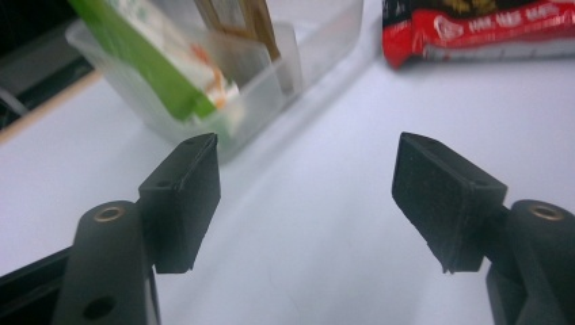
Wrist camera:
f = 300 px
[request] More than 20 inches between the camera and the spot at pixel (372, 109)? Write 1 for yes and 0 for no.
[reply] 0
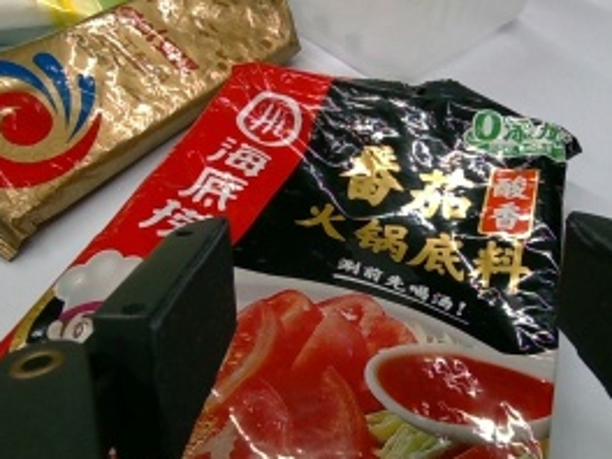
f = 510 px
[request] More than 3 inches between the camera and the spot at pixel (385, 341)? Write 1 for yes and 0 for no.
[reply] 1
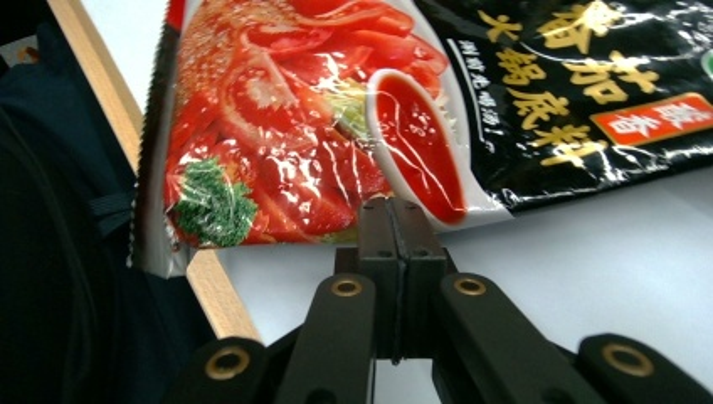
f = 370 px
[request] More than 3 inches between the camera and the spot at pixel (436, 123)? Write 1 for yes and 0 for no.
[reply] 1
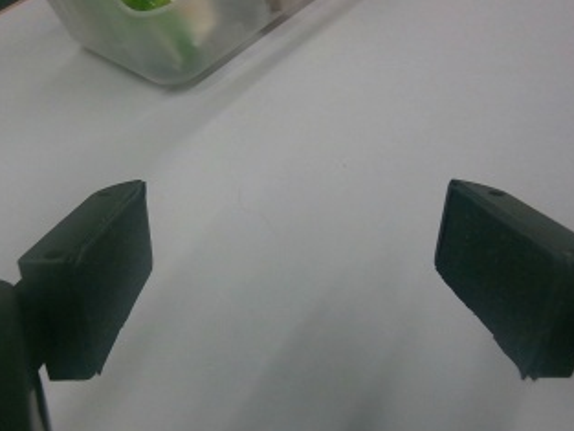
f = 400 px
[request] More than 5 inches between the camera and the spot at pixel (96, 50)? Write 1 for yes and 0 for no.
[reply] 1
